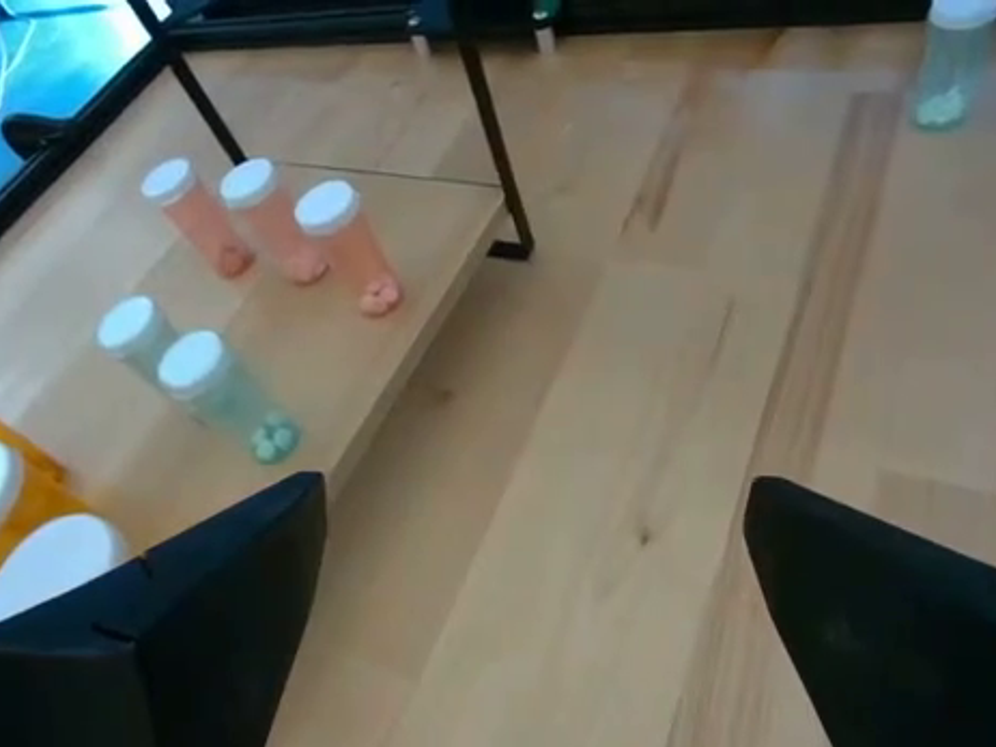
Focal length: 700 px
> Say right or left: where are the gripper jaws relative to the white cap at 72,550 in the photo?
right
> Seen in this image, does the gripper lie right or left of the small teal bottle at 205,377?
right
> To put the white cap at 72,550 at the small teal bottle at 205,377, which way in the frame must it move? Answer with up or down.
up
